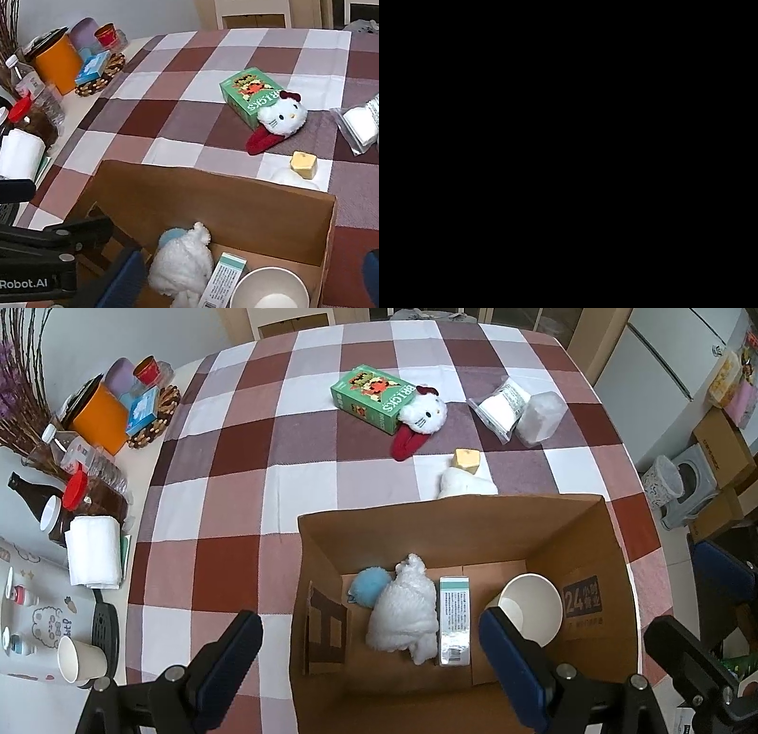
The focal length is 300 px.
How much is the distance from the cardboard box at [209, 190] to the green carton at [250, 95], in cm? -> About 22.7 cm.
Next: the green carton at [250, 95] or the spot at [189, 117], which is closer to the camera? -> The green carton at [250, 95].
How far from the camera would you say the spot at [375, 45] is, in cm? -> About 49.2 cm.
